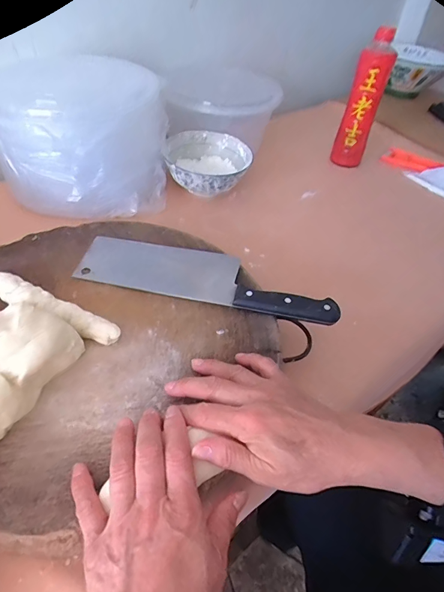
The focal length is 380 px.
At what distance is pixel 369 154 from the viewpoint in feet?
2.633

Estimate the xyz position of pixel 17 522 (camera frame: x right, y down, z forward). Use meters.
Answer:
(-0.139, 0.154, 0.258)

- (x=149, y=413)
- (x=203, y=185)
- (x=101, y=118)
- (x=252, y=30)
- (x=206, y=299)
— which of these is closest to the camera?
(x=149, y=413)

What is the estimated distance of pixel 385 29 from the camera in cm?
60.7

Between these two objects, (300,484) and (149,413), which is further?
(149,413)

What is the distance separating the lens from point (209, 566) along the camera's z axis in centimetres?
22.1

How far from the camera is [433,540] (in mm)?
278

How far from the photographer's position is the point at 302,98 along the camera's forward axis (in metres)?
1.250

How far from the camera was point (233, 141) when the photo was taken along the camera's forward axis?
66.1 centimetres

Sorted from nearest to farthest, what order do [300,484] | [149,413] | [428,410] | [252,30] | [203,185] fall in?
[300,484]
[149,413]
[203,185]
[252,30]
[428,410]

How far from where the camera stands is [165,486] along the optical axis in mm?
252

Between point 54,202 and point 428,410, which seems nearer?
point 54,202

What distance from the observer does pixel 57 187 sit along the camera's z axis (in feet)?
1.691

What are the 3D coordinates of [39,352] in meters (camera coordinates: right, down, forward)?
(-0.147, 0.046, 0.305)

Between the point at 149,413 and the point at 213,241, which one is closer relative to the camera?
the point at 149,413

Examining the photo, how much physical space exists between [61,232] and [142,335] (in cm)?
19.7

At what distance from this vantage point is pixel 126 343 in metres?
0.369

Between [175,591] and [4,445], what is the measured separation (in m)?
0.172

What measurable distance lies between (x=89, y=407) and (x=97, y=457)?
4.5 cm

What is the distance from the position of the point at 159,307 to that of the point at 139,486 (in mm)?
190

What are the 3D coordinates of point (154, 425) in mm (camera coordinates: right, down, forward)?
(-51, 98, 287)

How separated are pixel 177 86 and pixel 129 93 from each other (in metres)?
0.289

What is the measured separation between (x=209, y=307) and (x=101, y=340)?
0.116 m
